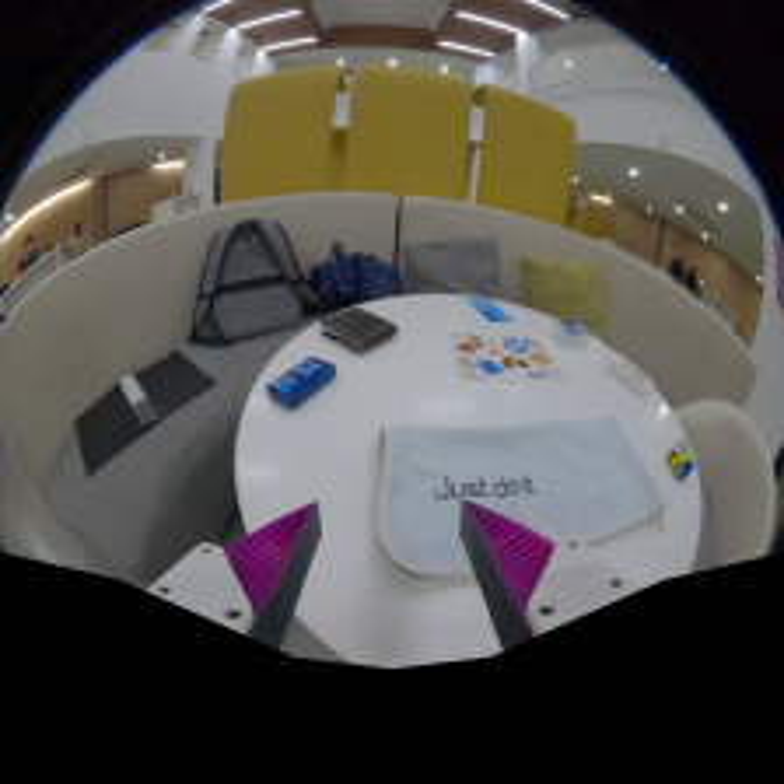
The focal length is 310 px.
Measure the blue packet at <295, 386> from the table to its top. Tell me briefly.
Its top is 23 mm up.
